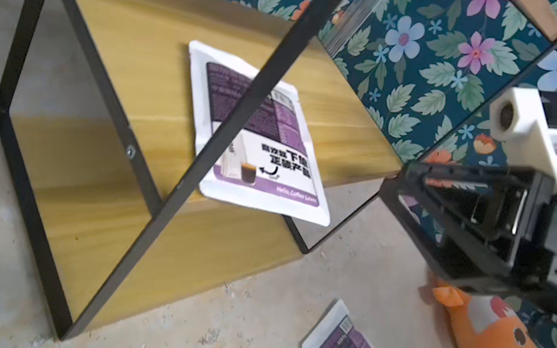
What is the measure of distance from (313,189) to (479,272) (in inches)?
4.55

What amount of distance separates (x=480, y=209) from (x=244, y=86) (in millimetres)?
174

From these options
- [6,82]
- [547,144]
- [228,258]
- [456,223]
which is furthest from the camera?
[228,258]

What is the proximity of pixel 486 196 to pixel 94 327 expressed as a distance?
0.965ft

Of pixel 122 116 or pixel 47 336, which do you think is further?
pixel 47 336

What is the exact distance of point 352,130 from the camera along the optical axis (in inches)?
14.56

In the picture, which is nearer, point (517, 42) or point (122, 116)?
point (122, 116)

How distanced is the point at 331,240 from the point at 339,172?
269 millimetres

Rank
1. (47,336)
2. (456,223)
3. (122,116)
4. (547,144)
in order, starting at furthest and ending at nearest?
(47,336) → (547,144) → (456,223) → (122,116)

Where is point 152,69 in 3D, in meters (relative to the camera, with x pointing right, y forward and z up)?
(-0.075, 0.243, 0.058)

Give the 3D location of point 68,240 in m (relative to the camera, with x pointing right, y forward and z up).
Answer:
(-0.169, 0.333, -0.050)

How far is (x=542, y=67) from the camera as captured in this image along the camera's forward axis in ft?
2.258

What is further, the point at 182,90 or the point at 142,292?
the point at 142,292

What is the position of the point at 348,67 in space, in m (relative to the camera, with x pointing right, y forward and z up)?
(0.162, 0.927, 0.230)

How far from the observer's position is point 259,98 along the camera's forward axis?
16.3cm

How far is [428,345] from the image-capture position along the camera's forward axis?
57.1 centimetres

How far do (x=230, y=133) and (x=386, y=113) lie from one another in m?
0.743

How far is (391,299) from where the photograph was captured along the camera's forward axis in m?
0.577

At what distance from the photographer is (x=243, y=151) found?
0.813ft

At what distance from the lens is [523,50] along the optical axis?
704 mm

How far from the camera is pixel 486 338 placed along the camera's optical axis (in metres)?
0.569

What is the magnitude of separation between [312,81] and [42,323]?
0.919 ft

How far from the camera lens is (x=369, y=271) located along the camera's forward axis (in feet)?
1.911
